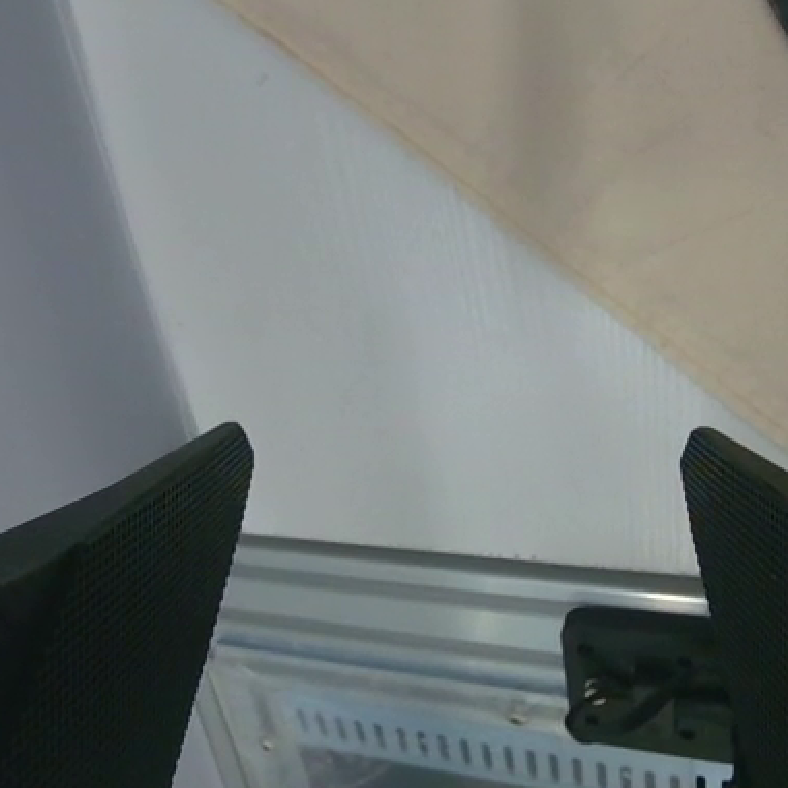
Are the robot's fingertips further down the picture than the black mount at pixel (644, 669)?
No.
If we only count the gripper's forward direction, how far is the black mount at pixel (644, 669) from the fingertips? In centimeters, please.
3.1 cm.
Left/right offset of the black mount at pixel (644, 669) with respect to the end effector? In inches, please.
2.9 in to the right, roughly.
